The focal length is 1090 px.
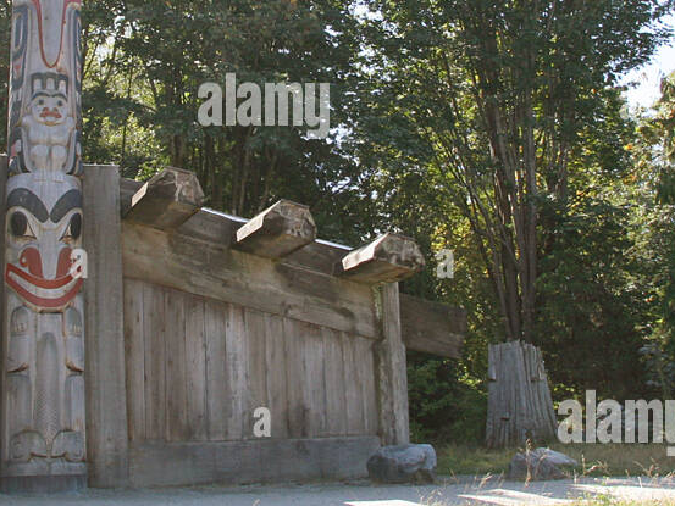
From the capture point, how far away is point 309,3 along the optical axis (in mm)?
21777

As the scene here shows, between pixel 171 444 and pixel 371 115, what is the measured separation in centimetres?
1106

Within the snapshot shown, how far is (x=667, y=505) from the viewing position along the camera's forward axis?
8.26 m

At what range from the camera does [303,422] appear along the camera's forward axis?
12.0m

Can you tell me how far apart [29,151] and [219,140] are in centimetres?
1127

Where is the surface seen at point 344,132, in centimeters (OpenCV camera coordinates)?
(14, -244, 2189)

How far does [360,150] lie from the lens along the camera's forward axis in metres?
21.0

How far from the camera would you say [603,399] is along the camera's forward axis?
23703 mm

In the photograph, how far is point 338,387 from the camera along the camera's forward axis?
1230cm

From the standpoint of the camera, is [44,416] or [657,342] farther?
[657,342]

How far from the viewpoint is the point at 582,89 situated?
74.1 ft

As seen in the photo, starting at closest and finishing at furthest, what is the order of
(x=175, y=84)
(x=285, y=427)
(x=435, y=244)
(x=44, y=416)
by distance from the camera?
1. (x=44, y=416)
2. (x=285, y=427)
3. (x=175, y=84)
4. (x=435, y=244)

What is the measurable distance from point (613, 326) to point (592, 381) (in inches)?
49.5

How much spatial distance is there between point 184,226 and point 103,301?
1.21 m

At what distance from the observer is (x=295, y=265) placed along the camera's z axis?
12079mm

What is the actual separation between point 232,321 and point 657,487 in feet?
14.7

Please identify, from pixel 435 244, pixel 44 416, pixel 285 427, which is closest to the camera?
pixel 44 416

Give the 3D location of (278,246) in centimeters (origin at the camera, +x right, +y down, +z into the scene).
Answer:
(-62, -7, 1141)

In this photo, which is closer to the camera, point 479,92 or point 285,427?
point 285,427

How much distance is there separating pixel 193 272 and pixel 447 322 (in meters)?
3.13

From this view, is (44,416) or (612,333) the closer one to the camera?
(44,416)

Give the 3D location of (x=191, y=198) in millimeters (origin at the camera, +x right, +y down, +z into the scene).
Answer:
(-1420, -533, 10474)

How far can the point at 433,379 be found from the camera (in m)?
22.7
